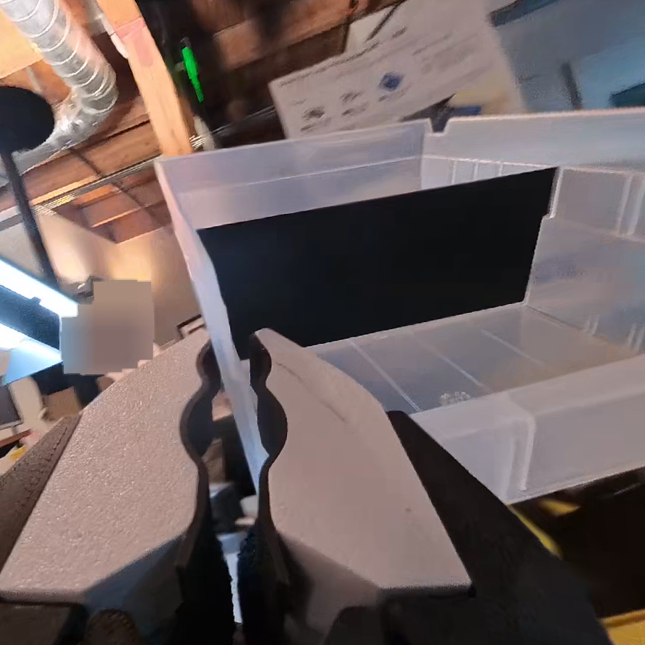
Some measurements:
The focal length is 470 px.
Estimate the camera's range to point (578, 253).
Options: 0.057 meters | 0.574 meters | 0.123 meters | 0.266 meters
0.266 meters
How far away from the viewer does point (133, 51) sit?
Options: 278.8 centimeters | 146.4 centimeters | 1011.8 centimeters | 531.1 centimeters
278.8 centimeters
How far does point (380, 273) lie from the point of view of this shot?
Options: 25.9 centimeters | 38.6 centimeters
25.9 centimeters
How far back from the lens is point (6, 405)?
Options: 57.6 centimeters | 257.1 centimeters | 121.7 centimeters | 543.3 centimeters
257.1 centimeters
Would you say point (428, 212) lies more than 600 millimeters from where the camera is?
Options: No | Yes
No
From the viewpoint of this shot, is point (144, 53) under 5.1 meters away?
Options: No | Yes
Yes
